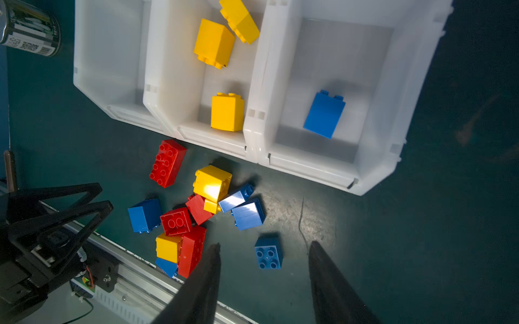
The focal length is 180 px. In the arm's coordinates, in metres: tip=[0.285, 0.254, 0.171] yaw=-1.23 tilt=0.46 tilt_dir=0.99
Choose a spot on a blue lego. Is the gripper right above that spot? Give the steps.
Blue lego: at (327, 108)
Where the gripper would land: (291, 178)
Offset right in the picture ≈ 0.040 m
Offset up in the picture ≈ 0.082 m
Picture right, in the arm's axes = (cos(yaw), sin(yaw)) = (cos(-1.23), sin(-1.23)) = (0.334, -0.942)
Picture up, in the arm's axes = (-sin(yaw), cos(yaw)) = (0.942, 0.334)
Move = offset right · picture right + offset up · picture up = 0.040 · (0.334, -0.942) + 0.082 · (0.942, 0.334) = (0.091, -0.010) m
Target = tip + move = (0.285, 0.254) + (0.091, -0.010) = (0.376, 0.244) m
Distance to move = √(0.091² + (-0.010)²) = 0.092 m
Lined up (within 0.02 m)? 0.092 ≥ 0.02, so no
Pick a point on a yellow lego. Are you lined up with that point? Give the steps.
Yellow lego: at (215, 38)
Where the gripper would land: (291, 178)
Offset right in the picture ≈ -0.088 m
Offset up in the picture ≈ 0.163 m
Picture right, in the arm's axes = (cos(yaw), sin(yaw)) = (cos(-1.23), sin(-1.23)) = (0.334, -0.942)
Picture up, in the arm's axes = (-sin(yaw), cos(yaw)) = (0.942, 0.334)
Move = offset right · picture right + offset up · picture up = -0.088 · (0.334, -0.942) + 0.163 · (0.942, 0.334) = (0.124, 0.137) m
Target = tip + move = (0.285, 0.254) + (0.124, 0.137) = (0.409, 0.391) m
Distance to move = √(0.124² + 0.137²) = 0.185 m
Lined up (within 0.02 m)? 0.185 ≥ 0.02, so no
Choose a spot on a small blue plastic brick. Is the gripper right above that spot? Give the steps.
Small blue plastic brick: at (145, 213)
Where the gripper would land: (291, 178)
Offset right in the picture ≈ -0.224 m
Offset up in the picture ≈ -0.060 m
Picture right, in the arm's axes = (cos(yaw), sin(yaw)) = (cos(-1.23), sin(-1.23)) = (0.334, -0.942)
Picture up, in the arm's axes = (-sin(yaw), cos(yaw)) = (0.942, 0.334)
Move = offset right · picture right + offset up · picture up = -0.224 · (0.334, -0.942) + (-0.060) · (0.942, 0.334) = (-0.131, 0.191) m
Target = tip + move = (0.285, 0.254) + (-0.131, 0.191) = (0.154, 0.445) m
Distance to move = √((-0.131)² + 0.191²) = 0.232 m
Lined up (within 0.02 m)? 0.232 ≥ 0.02, so no
